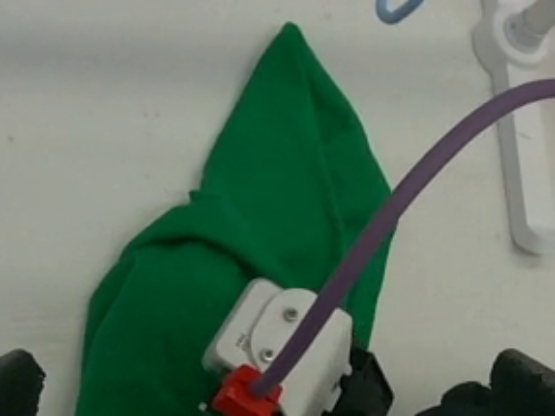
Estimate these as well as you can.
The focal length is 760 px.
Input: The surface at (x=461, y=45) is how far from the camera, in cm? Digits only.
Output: 62.9
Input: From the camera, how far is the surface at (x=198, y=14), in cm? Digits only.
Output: 54.9
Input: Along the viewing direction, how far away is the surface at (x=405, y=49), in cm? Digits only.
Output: 60.6
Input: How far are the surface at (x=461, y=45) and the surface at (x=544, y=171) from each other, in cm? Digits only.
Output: 12.5
